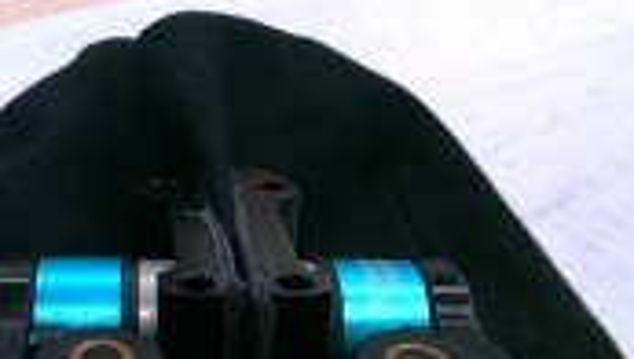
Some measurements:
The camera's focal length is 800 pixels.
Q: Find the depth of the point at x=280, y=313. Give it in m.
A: 0.08 meters
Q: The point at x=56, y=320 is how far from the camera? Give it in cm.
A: 9 centimeters
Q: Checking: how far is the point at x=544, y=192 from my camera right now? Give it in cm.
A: 36 centimeters
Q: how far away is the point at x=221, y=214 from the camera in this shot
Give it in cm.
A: 11 centimeters
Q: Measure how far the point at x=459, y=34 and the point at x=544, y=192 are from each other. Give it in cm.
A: 14 centimeters
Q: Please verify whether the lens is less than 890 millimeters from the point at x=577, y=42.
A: yes
